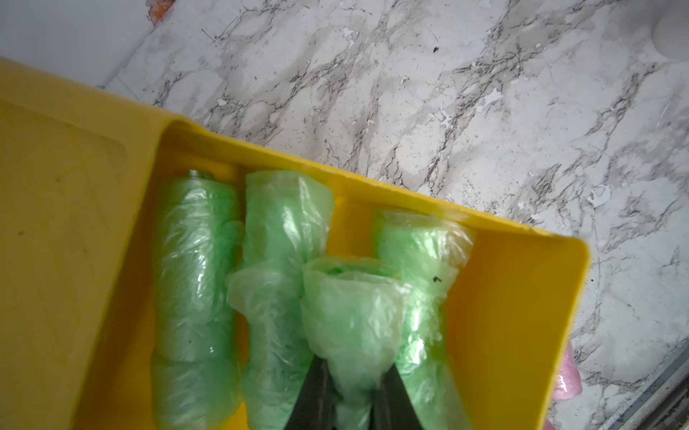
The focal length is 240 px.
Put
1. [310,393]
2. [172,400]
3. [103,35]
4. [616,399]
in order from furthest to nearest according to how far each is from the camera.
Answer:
[103,35] > [616,399] > [172,400] > [310,393]

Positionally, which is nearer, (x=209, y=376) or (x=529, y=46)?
(x=209, y=376)

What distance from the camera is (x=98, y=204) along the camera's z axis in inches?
3.04

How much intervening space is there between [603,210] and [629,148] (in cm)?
7.1

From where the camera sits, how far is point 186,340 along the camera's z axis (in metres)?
0.110

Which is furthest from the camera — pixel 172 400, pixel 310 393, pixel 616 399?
pixel 616 399

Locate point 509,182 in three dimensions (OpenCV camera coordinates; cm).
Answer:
(18.3, -3.9, 27.4)

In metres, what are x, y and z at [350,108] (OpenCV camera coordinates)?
(0.003, -0.125, 0.290)

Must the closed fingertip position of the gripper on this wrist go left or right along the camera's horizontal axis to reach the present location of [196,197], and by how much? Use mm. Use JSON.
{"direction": "left", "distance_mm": 70}

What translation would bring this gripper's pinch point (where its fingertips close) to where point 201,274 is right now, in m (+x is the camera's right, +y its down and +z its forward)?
(-0.068, -0.026, 0.017)

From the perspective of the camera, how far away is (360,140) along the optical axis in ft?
0.944

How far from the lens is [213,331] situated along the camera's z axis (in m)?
0.115

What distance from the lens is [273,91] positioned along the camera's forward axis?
298mm

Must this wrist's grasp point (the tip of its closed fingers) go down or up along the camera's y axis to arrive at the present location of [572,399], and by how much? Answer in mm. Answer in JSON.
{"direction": "down", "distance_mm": 134}

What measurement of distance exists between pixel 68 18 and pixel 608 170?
61.9 centimetres

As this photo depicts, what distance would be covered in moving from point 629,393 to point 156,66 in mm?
663

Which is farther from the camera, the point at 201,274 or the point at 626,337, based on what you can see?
the point at 626,337

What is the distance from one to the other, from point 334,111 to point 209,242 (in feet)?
0.741

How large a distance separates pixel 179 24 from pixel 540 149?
467 millimetres

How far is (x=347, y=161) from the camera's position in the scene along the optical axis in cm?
28.8

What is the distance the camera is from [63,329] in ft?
0.244

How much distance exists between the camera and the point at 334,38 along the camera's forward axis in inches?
11.53

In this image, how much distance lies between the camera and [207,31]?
30.9 centimetres

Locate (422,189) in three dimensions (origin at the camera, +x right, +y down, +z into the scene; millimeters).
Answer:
(87, -33, 282)

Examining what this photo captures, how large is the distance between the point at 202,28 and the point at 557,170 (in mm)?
460

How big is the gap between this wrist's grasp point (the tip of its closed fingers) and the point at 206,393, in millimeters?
72
